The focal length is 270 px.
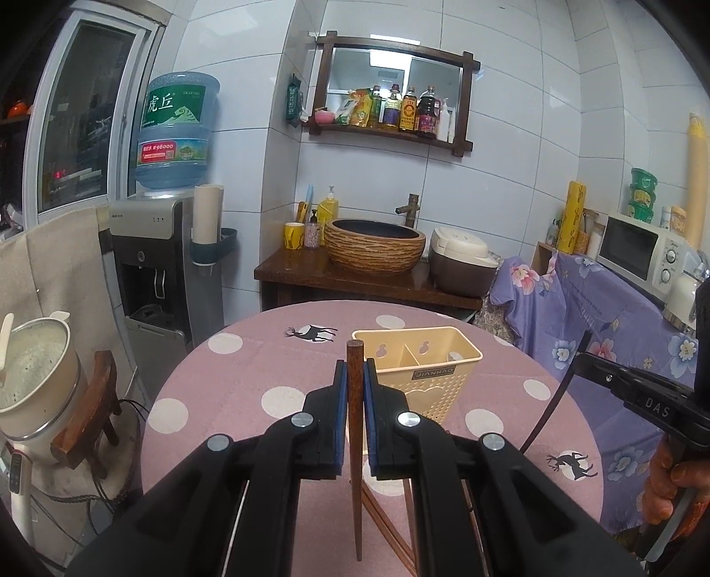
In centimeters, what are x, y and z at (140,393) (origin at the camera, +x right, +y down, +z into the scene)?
(-92.1, 40.7, 84.1)

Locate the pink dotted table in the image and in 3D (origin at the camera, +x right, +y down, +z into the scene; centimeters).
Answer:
(249, 391), at (-16.8, 14.8, 39.0)

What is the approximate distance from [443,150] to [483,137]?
0.22 m

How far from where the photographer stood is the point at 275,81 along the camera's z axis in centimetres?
66.5

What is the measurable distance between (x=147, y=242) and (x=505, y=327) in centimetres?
120.7

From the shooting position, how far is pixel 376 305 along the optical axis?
73.1 cm

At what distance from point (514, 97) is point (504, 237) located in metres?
0.77

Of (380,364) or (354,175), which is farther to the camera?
(354,175)

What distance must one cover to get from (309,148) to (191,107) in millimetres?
653

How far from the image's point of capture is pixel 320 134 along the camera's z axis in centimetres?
109.1

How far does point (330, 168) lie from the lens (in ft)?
3.79

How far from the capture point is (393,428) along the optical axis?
0.252 ft

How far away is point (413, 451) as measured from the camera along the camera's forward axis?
0.227 ft

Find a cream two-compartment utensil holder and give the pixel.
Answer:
(422, 369)

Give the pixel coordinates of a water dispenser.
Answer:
(164, 249)

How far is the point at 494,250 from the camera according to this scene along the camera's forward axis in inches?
49.85

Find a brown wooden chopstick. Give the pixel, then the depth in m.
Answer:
(355,444), 0.113 m

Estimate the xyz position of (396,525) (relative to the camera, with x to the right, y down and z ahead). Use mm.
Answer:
(45, 254, 222)

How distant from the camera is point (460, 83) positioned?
91.3 centimetres

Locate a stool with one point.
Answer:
(83, 470)

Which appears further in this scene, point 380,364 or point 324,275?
point 324,275

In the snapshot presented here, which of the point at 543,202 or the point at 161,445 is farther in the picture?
the point at 543,202
